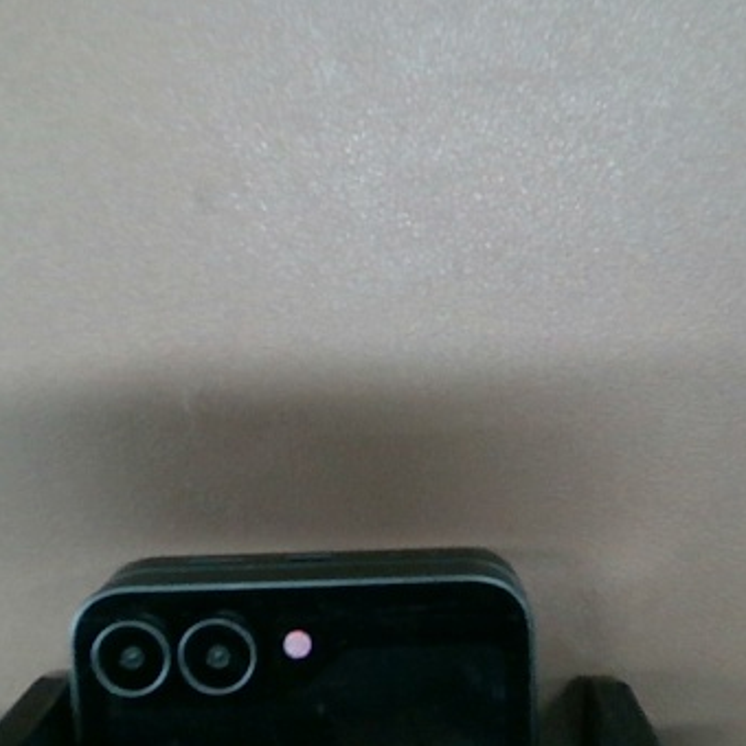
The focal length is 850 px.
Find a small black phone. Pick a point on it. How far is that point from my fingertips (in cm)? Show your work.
Where the fingertips would meet: pixel (335, 699), depth ≈ 16.4 cm
Small black phone: pixel (306, 725), depth ≈ 13.0 cm
Forward = object depth - fingertip depth = 13.0 - 16.4 = -3.4 cm
Right of the fingertips ≈ -0.2 cm
Down from the fingertips ≈ -0.9 cm
Straight-line distance = sqrt(forward^2 + right^2 + down^2) = sqrt((-3.4)^2 + (-0.2)^2 + (-0.9)^2) = 3.5 cm
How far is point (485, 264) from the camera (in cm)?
13.9
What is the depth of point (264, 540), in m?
0.14
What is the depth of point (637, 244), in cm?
13.8
